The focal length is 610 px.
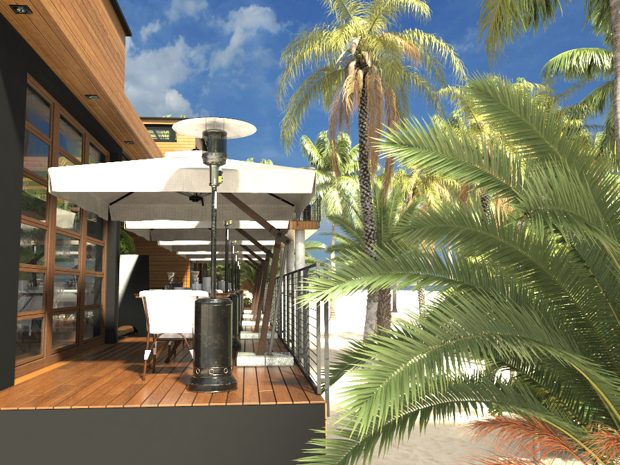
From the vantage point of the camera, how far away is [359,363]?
5.07 m

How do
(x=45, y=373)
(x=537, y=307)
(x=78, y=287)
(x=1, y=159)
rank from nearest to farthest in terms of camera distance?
(x=537, y=307)
(x=1, y=159)
(x=45, y=373)
(x=78, y=287)

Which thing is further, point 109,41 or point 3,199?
point 109,41

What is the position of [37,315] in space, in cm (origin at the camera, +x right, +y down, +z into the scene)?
(-272, 83, 610)

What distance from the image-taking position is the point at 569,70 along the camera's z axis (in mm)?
27506

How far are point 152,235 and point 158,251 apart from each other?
11.5m

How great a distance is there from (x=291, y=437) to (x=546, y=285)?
2.30 m

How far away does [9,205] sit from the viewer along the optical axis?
16.4 feet

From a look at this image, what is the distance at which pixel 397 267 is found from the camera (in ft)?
15.1

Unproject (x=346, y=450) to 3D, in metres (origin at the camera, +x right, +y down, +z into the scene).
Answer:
(0.22, 1.32, 3.75)

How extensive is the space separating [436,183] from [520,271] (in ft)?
80.4

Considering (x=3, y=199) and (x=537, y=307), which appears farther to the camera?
(x=3, y=199)

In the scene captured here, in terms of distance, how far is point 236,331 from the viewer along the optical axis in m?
8.17

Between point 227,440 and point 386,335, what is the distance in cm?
163

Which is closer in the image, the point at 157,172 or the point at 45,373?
the point at 157,172

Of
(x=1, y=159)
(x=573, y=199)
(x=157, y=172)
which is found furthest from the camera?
(x=157, y=172)

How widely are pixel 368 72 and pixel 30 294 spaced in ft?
51.3

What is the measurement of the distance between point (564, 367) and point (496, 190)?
5.82 feet

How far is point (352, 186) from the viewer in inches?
2016

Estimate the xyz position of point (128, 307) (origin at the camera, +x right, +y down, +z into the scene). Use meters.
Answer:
(-3.08, 1.27, 10.38)

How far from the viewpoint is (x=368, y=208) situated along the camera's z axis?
66.0 feet

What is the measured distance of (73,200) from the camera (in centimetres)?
619

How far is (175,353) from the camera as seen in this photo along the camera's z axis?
7.43 m
